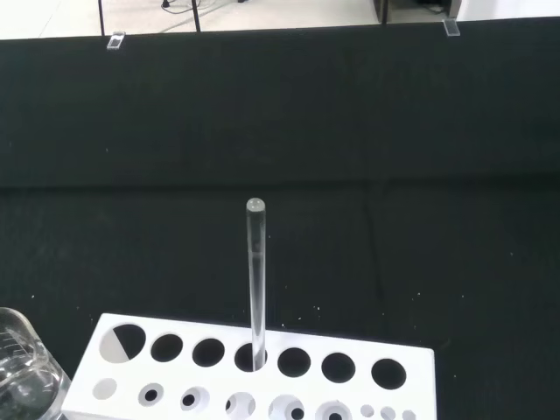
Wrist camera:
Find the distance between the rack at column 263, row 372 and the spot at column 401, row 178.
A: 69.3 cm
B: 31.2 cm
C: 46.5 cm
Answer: B
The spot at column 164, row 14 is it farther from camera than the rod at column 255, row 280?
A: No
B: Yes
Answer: B
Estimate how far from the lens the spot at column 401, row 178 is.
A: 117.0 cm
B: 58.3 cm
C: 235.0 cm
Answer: B
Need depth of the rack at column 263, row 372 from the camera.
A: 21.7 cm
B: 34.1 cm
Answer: B
